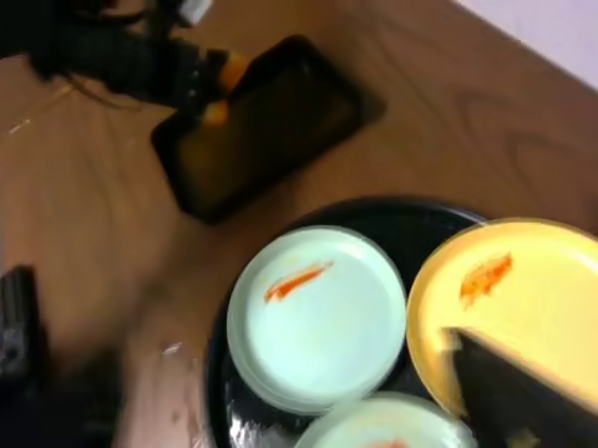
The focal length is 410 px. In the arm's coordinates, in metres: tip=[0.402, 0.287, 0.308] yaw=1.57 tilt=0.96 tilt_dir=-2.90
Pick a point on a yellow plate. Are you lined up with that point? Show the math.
Yellow plate: at (557, 299)
Where the gripper would land, going straight down: (392, 420)
Gap right in the picture ≈ 0.144 m
Gap up in the picture ≈ 0.088 m
Picture right, in the arm's axes = (cos(yaw), sin(yaw)) = (cos(1.57), sin(1.57)) = (0.001, 1.000)
Picture up, in the arm's axes = (-sin(yaw), cos(yaw)) = (-1.000, 0.001)
Move = gap right × picture right + gap up × picture up = 0.144 × (0.001, 1.000) + 0.088 × (-1.000, 0.001) = (-0.088, 0.144) m
Goal = tip + move = (0.402, 0.287) + (-0.088, 0.144) = (0.314, 0.431) m
Length of the move = √((-0.088)² + 0.144²) = 0.169 m
Lined up (within 0.02 m)? 0.169 ≥ 0.02, so no
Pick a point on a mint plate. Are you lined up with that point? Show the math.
Mint plate: at (318, 316)
Where the gripper would land, going straight down: (392, 420)
Gap right in the picture ≈ -0.066 m
Gap up in the picture ≈ 0.099 m
Picture right, in the arm's axes = (cos(yaw), sin(yaw)) = (cos(1.57), sin(1.57)) = (0.001, 1.000)
Picture up, in the arm's axes = (-sin(yaw), cos(yaw)) = (-1.000, 0.001)
Move = gap right × picture right + gap up × picture up = -0.066 × (0.001, 1.000) + 0.099 × (-1.000, 0.001) = (-0.099, -0.066) m
Goal = tip + move = (0.402, 0.287) + (-0.099, -0.066) = (0.303, 0.221) m
Length of the move = √((-0.099)² + (-0.066)²) = 0.119 m
Lined up (within 0.02 m)? 0.119 ≥ 0.02, so no
